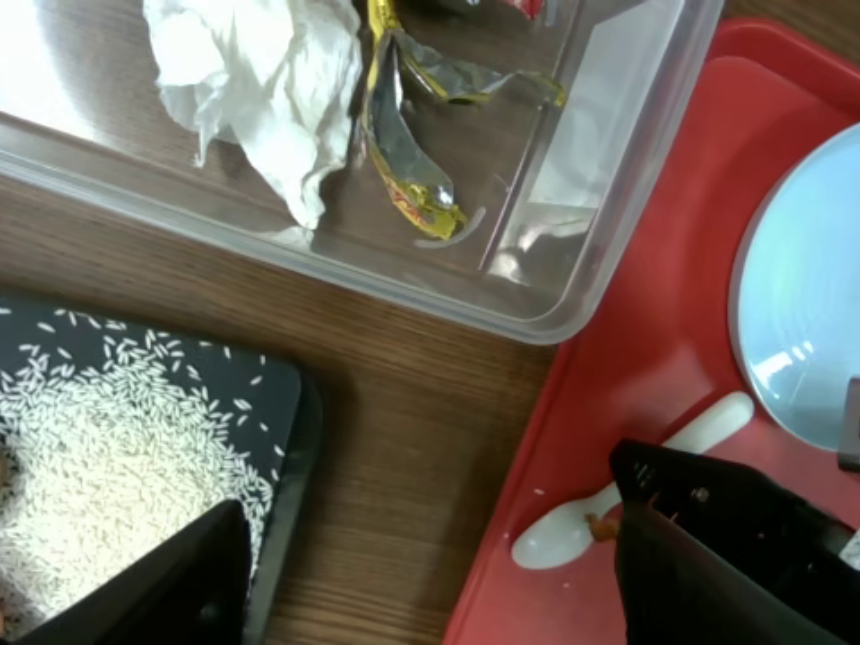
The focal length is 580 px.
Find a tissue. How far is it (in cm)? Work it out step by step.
Location: (255, 56)
Edges: (171, 114), (348, 114)
Apparent span = 348 - 171 = 177 px
Physical span ~ 6.8 cm
Depth = focal length * physical span / apparent span = 580 * 6.8 / 177 = 22.3 cm
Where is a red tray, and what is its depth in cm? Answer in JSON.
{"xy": [645, 368], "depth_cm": 31.3}
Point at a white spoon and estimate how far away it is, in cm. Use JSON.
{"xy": [554, 540], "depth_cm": 31.6}
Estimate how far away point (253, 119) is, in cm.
23.2
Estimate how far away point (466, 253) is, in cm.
28.2
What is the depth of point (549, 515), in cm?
31.6
